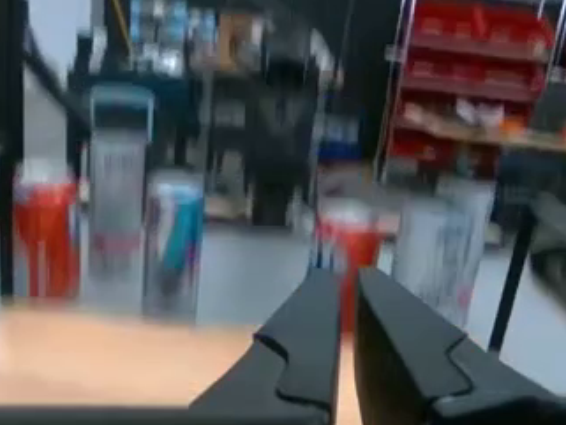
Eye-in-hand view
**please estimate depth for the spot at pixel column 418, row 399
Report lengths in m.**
0.064 m.

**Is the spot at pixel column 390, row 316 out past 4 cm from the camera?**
Yes.

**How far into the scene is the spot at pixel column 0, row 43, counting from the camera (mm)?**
703 mm.

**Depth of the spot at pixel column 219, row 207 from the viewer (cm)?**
83.5 cm.

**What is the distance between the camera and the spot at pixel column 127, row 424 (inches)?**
1.4 in.

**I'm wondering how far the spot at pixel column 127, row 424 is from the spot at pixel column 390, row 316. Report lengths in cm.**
5.2 cm.

